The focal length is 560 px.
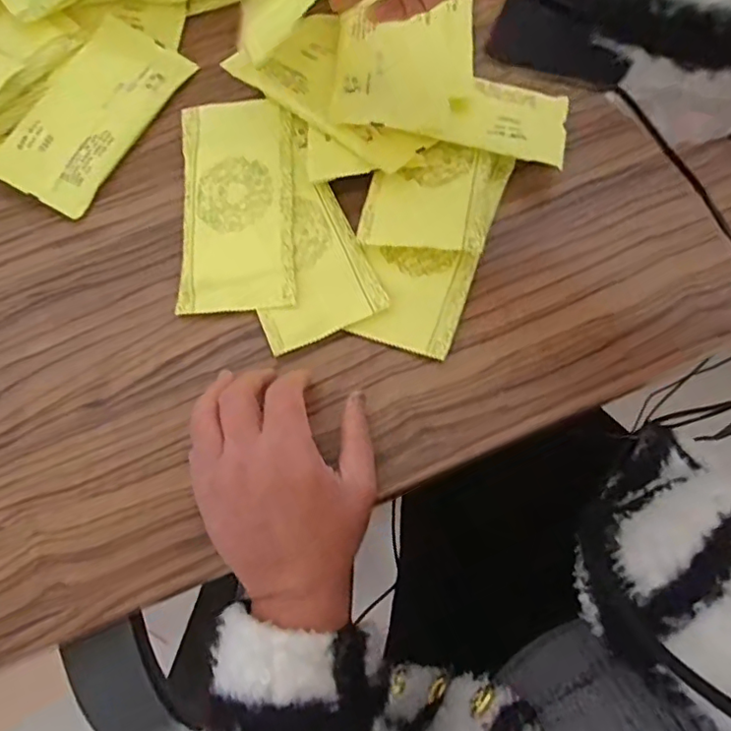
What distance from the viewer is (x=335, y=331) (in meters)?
0.39

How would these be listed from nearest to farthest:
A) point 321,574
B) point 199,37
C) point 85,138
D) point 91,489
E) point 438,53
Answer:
point 321,574, point 91,489, point 438,53, point 85,138, point 199,37

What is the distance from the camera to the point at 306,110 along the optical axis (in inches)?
16.77

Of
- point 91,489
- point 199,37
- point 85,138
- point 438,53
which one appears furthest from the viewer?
point 199,37

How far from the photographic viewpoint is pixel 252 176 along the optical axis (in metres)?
0.43

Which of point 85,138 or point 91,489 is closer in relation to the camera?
point 91,489

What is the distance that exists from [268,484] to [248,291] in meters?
0.15

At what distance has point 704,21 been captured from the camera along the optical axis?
0.781 ft

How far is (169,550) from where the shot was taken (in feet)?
1.19

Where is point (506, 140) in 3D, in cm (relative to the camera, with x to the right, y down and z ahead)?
(10.0, -16.0, 41.3)

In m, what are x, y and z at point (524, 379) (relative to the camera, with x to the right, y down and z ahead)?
(0.107, 0.010, 0.376)

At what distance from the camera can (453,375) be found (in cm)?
37.5

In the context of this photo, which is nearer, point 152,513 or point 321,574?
point 321,574

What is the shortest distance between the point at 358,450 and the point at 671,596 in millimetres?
173

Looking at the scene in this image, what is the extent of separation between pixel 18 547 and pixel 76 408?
0.09m

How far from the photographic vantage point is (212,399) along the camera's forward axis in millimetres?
329

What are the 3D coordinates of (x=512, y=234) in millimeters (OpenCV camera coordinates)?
(106, -94, 416)

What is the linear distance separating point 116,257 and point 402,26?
0.26 meters

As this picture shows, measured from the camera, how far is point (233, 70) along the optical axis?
454 millimetres

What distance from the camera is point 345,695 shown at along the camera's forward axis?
0.956 feet

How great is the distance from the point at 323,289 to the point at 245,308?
56 mm

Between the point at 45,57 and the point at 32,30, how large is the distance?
1.29 inches

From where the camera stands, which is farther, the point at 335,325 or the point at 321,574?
the point at 335,325
